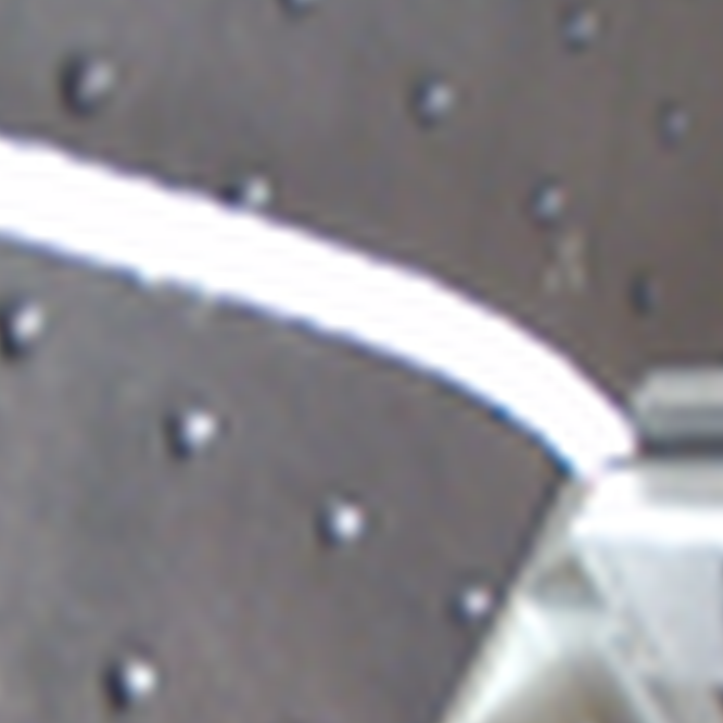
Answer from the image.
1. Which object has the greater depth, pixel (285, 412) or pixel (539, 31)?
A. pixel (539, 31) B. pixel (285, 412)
A.
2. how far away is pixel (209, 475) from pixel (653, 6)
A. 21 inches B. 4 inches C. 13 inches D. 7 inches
B.
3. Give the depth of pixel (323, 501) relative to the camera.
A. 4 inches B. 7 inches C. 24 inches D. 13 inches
B.
